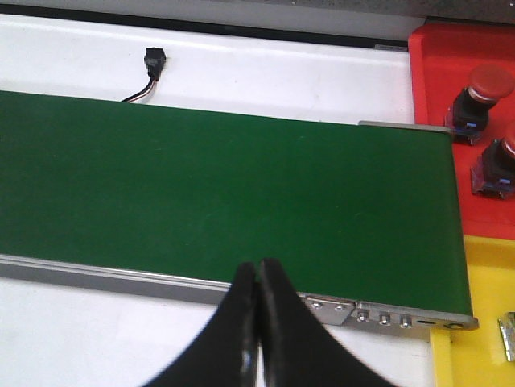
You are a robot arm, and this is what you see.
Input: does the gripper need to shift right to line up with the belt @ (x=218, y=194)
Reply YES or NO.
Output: NO
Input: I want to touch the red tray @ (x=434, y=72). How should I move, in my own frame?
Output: That's 8.0 in to the right, 1.2 in up and 14.4 in forward.
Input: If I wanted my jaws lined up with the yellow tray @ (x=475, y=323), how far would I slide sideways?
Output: Looks like 5.5 in to the right.
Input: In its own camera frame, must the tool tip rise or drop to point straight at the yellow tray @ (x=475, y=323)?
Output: The gripper should go down.
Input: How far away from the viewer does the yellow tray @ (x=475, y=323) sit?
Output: Estimated at 10.1 in.
